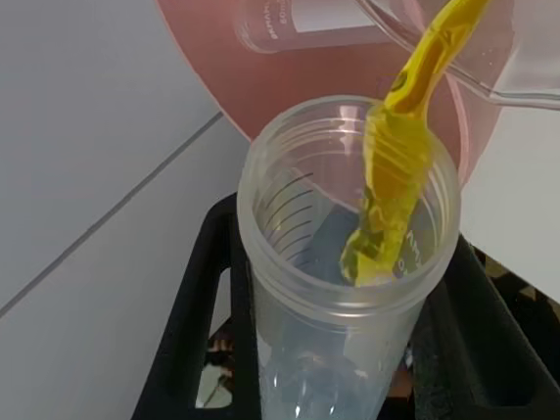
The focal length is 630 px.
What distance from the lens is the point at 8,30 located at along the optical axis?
29.3 cm

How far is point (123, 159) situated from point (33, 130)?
78 mm

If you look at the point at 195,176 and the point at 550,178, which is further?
the point at 195,176

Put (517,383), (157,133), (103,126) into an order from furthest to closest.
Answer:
1. (157,133)
2. (103,126)
3. (517,383)

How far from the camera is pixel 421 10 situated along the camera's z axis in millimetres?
157

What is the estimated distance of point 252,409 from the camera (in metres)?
0.079

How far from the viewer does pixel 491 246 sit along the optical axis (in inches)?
14.33

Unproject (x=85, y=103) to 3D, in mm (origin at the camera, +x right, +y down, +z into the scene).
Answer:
(-109, -60, 355)

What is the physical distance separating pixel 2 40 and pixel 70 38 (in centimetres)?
3.7

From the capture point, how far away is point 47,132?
346mm

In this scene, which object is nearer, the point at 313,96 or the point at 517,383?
the point at 517,383

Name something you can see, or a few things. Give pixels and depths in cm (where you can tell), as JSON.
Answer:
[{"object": "empty tube", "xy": [302, 19], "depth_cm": 24.2}, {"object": "yellow tube", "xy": [396, 170]}, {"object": "thick yellow stream", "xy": [438, 52]}]

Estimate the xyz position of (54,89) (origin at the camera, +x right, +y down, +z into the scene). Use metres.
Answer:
(-0.118, -0.063, 0.333)

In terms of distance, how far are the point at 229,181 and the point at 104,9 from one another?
235 mm

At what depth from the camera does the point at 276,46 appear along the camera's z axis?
27.6 centimetres

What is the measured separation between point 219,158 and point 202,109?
0.070 metres

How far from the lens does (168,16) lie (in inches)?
10.54

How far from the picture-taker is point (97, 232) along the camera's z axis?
432mm
